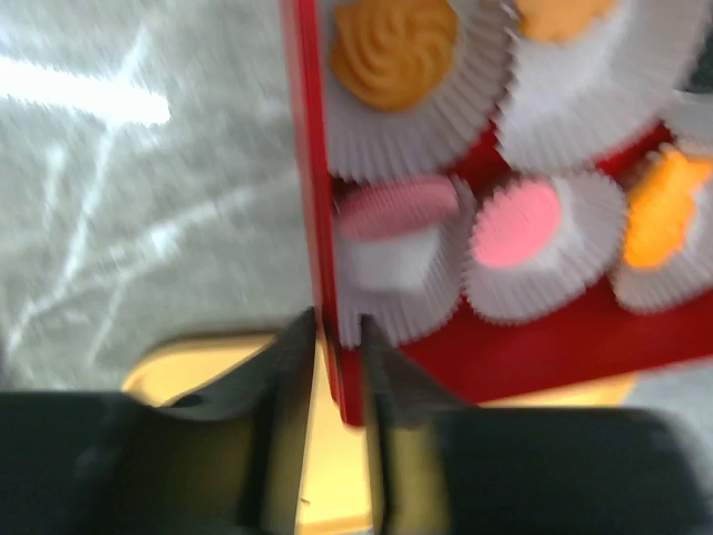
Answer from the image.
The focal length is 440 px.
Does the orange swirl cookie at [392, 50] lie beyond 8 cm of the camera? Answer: Yep
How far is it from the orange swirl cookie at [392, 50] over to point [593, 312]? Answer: Around 15.4 cm
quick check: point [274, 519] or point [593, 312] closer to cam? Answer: Point [274, 519]
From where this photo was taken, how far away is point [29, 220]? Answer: Around 15.5 cm
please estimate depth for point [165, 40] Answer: Around 13.0 cm
